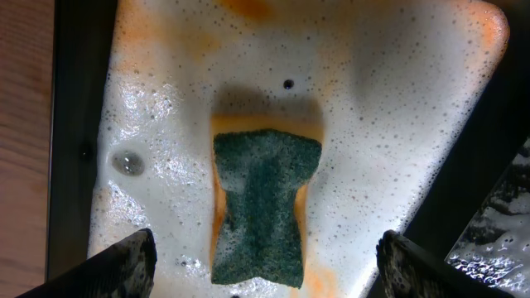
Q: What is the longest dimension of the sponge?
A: roughly 3.3 inches
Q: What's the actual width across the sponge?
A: roughly 2.0 inches
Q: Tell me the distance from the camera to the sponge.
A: roughly 5.2 inches
